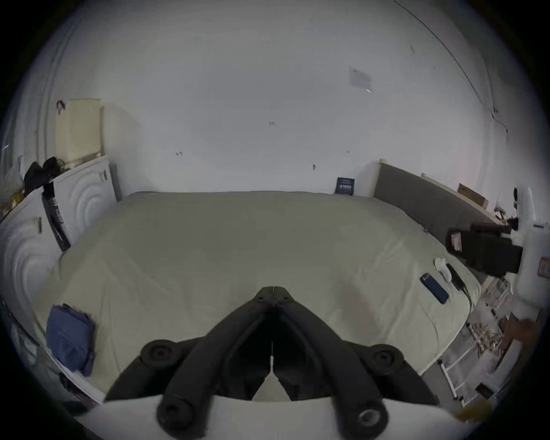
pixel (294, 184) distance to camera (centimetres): 119.7
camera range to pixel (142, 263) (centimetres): 40.3
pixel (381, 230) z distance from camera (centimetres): 72.6
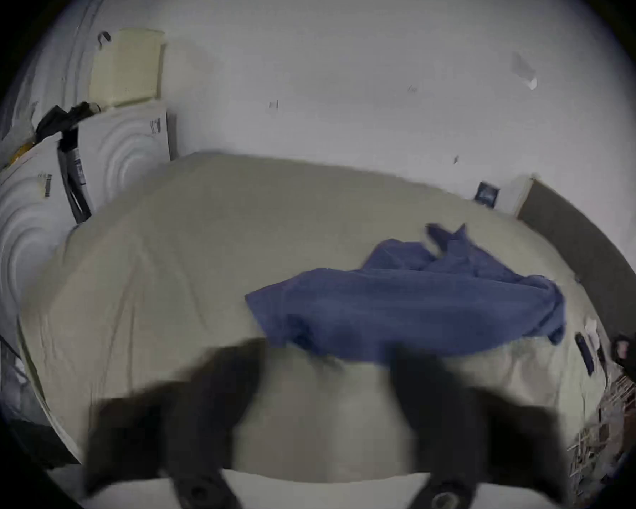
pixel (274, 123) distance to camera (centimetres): 84.9
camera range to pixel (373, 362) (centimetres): 20.8
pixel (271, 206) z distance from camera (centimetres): 45.4
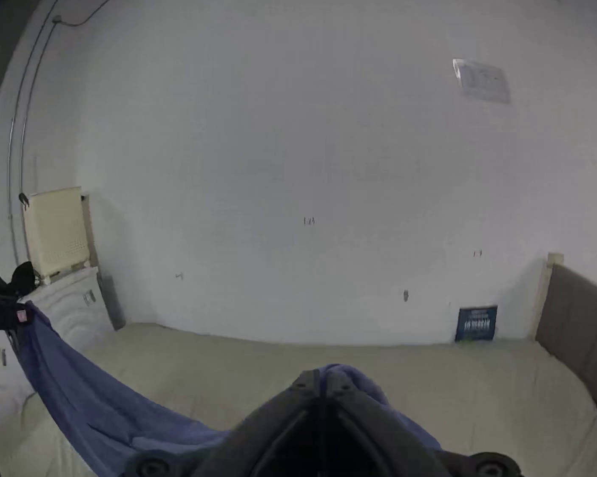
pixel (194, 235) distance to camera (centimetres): 97.7
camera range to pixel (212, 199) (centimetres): 92.5
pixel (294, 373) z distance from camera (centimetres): 70.9
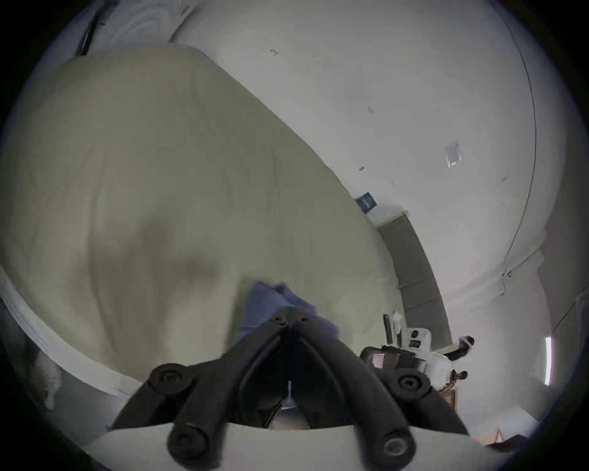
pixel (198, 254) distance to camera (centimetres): 21.9
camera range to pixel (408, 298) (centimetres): 97.4
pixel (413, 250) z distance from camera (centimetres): 113.4
